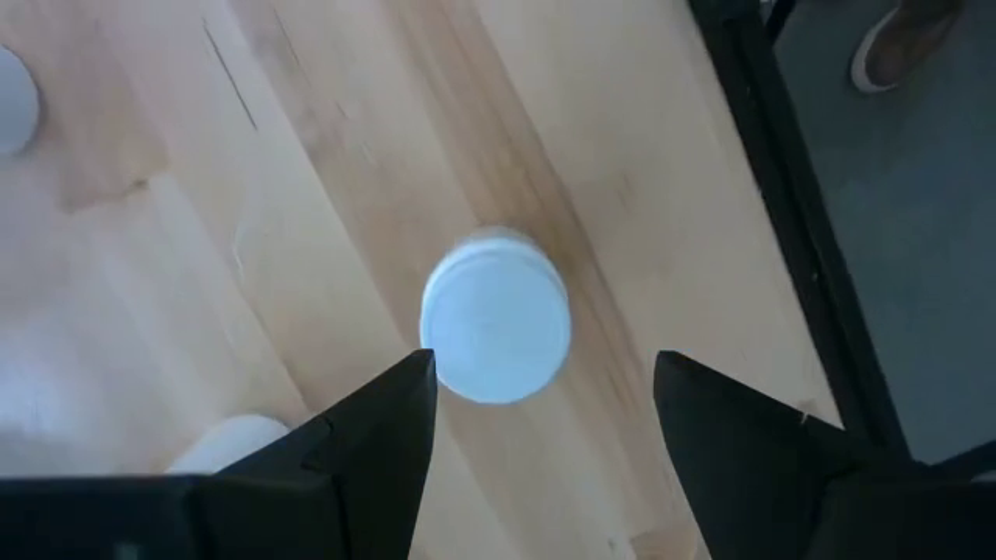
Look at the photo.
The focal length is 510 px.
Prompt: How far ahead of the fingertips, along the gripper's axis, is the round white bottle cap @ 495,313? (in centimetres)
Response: 1.1 centimetres.

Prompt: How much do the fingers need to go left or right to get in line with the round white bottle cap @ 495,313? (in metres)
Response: 0.012 metres left.

